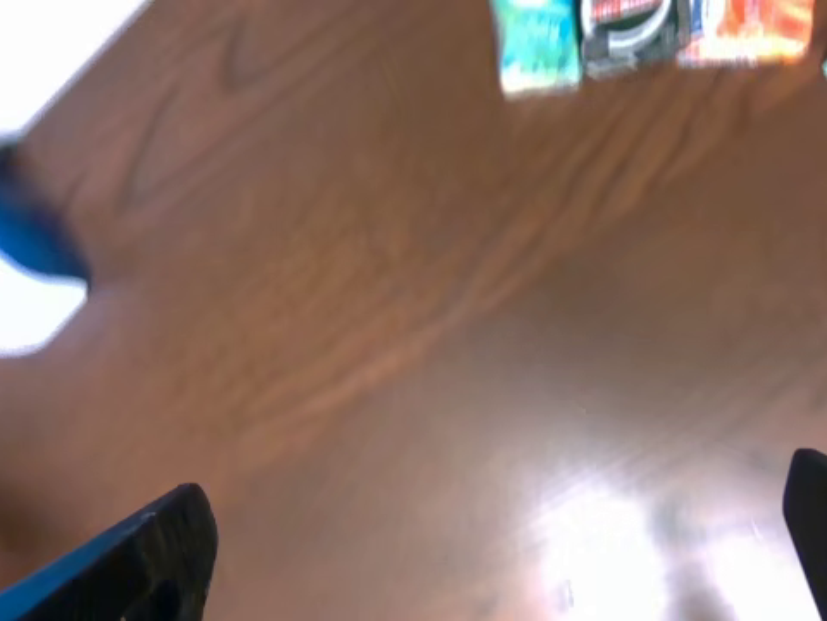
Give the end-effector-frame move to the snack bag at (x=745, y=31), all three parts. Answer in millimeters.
Looks like 157 mm to the right, 84 mm up and 302 mm forward.
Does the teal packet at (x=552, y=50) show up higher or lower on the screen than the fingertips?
In the camera image, the teal packet at (x=552, y=50) appears higher than the fingertips.
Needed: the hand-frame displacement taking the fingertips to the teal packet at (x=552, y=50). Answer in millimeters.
Estimate: 43 mm to the right, 73 mm up and 317 mm forward.
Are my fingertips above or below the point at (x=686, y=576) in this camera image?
The fingertips appear above the point at (x=686, y=576) in the camera image.
